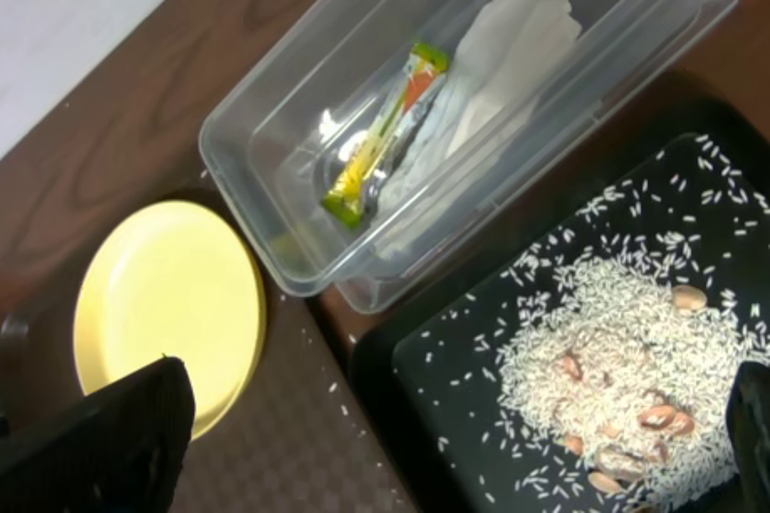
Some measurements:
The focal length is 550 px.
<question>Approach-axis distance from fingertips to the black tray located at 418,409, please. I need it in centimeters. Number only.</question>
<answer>19.7</answer>
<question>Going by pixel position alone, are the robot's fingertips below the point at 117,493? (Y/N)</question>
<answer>N</answer>
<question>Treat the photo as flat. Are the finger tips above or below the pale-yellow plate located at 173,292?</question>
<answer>below</answer>
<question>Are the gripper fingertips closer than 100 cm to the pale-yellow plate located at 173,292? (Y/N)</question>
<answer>Y</answer>
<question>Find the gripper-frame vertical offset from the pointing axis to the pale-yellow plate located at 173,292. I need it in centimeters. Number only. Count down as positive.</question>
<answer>+17.1</answer>
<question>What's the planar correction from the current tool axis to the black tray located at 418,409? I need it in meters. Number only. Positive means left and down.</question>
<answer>[+0.024, +0.196]</answer>
